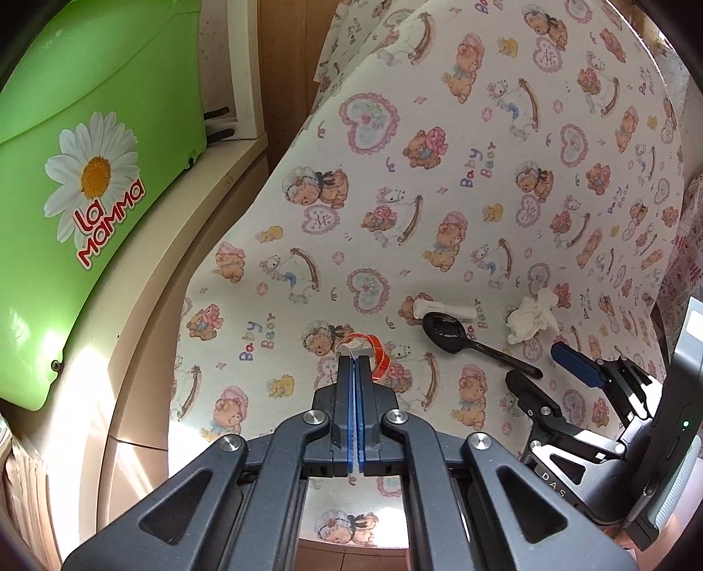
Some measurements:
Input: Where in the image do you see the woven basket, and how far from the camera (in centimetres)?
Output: The camera can't see the woven basket from here.
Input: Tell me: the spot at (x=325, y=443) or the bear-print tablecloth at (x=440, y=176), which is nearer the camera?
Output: The spot at (x=325, y=443)
